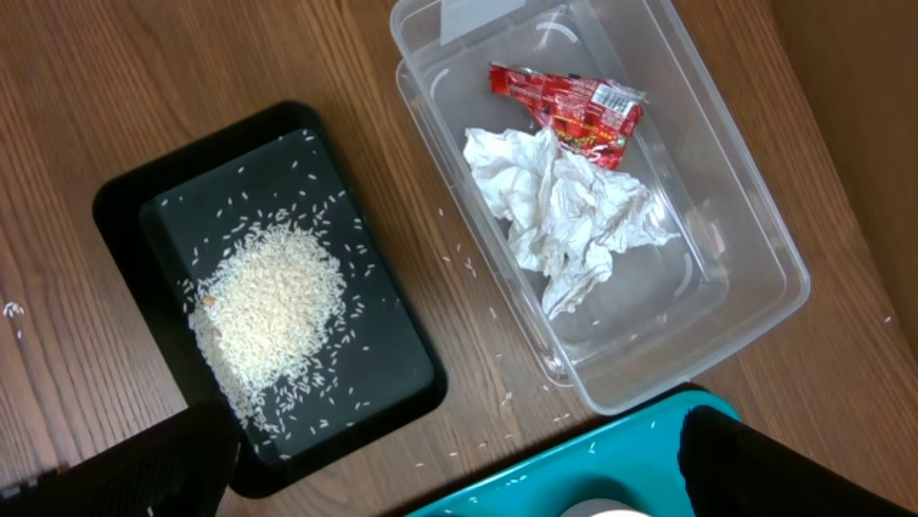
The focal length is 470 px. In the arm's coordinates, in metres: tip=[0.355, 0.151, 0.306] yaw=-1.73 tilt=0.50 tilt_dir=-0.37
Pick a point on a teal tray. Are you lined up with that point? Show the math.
Teal tray: pixel (617, 464)
Going straight down, the gripper lands at: (417, 311)
Gap right in the picture ≈ 0.181 m
Gap up in the picture ≈ -0.136 m
Picture right, in the arm's axes = (cos(yaw), sin(yaw)) = (cos(-1.73), sin(-1.73)) = (-0.159, -0.987)
Picture up, in the arm's axes = (-sin(yaw), cos(yaw)) = (0.987, -0.159)
Move = gap right * picture right + gap up * picture up = 0.181 * (-0.159, -0.987) + (-0.136) * (0.987, -0.159) = (-0.163, -0.157) m
Target = tip + move = (0.355, 0.151) + (-0.163, -0.157) = (0.192, -0.006) m
Distance to move = sqrt((-0.163)^2 + (-0.157)^2) = 0.226 m
Lined up (within 0.02 m)? 0.226 >= 0.02, so no
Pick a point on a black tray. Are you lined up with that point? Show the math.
Black tray: pixel (158, 206)
Going straight down, the gripper lands at: (417, 311)
Gap right in the picture ≈ -0.218 m
Gap up in the picture ≈ 0.086 m
Picture right, in the arm's axes = (cos(yaw), sin(yaw)) = (cos(-1.73), sin(-1.73)) = (-0.159, -0.987)
Picture up, in the arm's axes = (-sin(yaw), cos(yaw)) = (0.987, -0.159)
Move = gap right * picture right + gap up * picture up = -0.218 * (-0.159, -0.987) + 0.086 * (0.987, -0.159) = (0.120, 0.201) m
Target = tip + move = (0.355, 0.151) + (0.120, 0.201) = (0.475, 0.352) m
Distance to move = sqrt(0.120^2 + 0.201^2) = 0.234 m
Lined up (within 0.02 m)? 0.234 >= 0.02, so no
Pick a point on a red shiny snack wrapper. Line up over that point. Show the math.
Red shiny snack wrapper: pixel (591, 109)
Going straight down, the gripper lands at: (417, 311)
Gap right in the picture ≈ 0.140 m
Gap up in the picture ≈ 0.170 m
Picture right, in the arm's axes = (cos(yaw), sin(yaw)) = (cos(-1.73), sin(-1.73)) = (-0.159, -0.987)
Picture up, in the arm's axes = (-sin(yaw), cos(yaw)) = (0.987, -0.159)
Move = gap right * picture right + gap up * picture up = 0.140 * (-0.159, -0.987) + 0.170 * (0.987, -0.159) = (0.146, -0.165) m
Target = tip + move = (0.355, 0.151) + (0.146, -0.165) = (0.501, -0.014) m
Distance to move = sqrt(0.146^2 + (-0.165)^2) = 0.220 m
Lined up before moving (within 0.02 m)? 0.220 >= 0.02, so no
